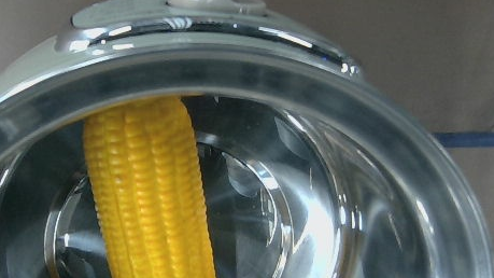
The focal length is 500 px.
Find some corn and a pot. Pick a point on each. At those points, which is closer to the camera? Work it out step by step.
Corn: at (141, 152), depth ~ 19.8 cm
Pot: at (341, 211), depth ~ 25.5 cm
Compare the depths: 19.8 < 25.5
Closer: corn
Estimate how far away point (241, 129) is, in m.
0.252
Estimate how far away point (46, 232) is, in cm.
26.2
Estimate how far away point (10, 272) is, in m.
0.251
